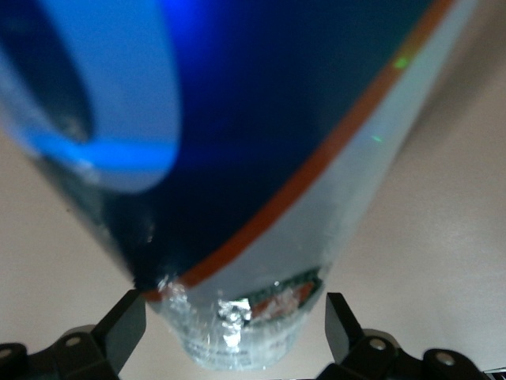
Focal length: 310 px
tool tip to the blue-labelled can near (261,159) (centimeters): 8
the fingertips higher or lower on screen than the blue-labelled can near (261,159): lower
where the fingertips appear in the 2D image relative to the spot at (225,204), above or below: below
